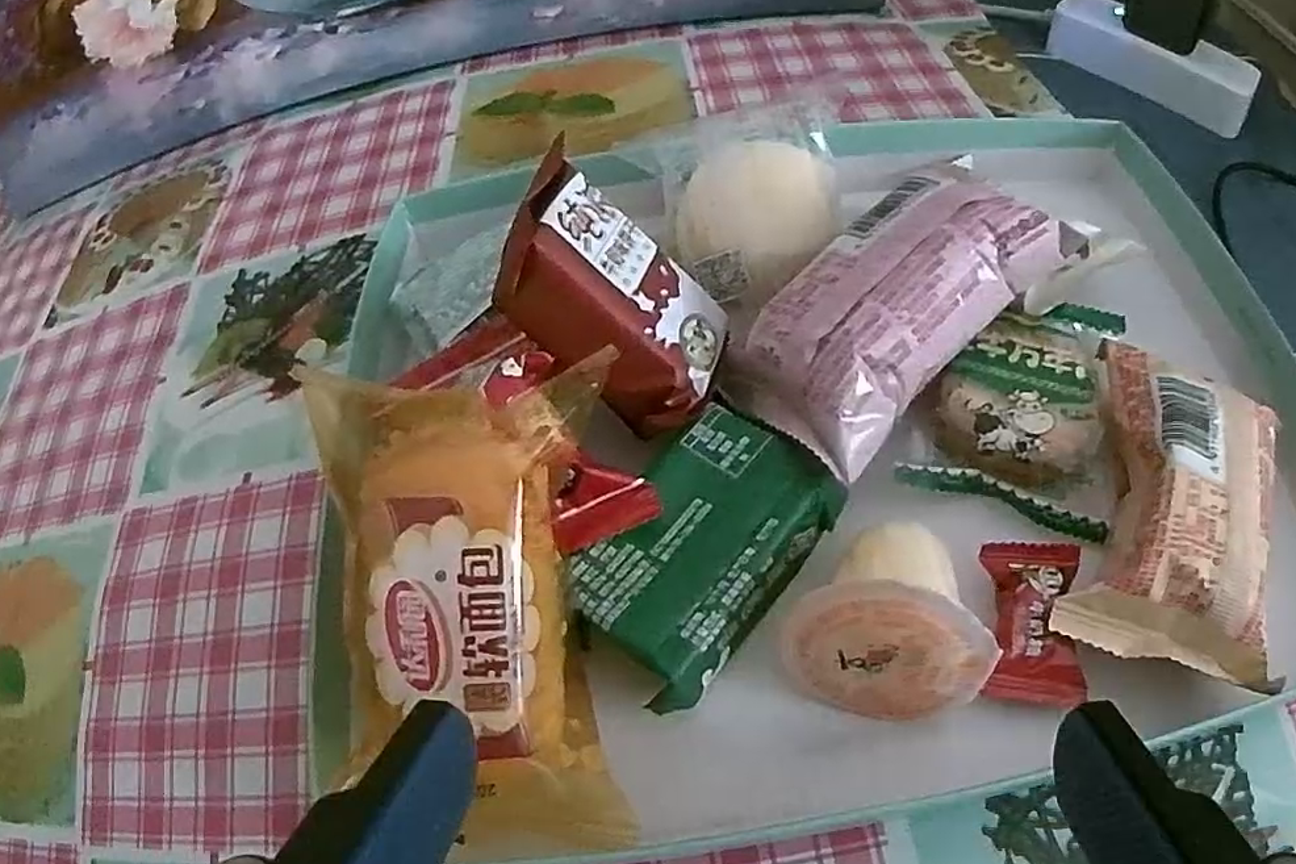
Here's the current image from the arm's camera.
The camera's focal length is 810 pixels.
The small red snack box at 582,279 — how long is it? I need it in cm. Answer in a sentence.
The estimate for the length of the small red snack box at 582,279 is 6.8 centimeters.

Calculate the distance from the small red snack box at 582,279 to the tray at 759,760. I need it in cm. Answer in a sentence.
In the real scene, the small red snack box at 582,279 and the tray at 759,760 are separated by 12.6 centimeters, point to point.

the depth at the small red snack box at 582,279? I need it in cm. Answer in a sentence.
Along the camera's viewing axis, the small red snack box at 582,279 is 19.0 centimeters out.

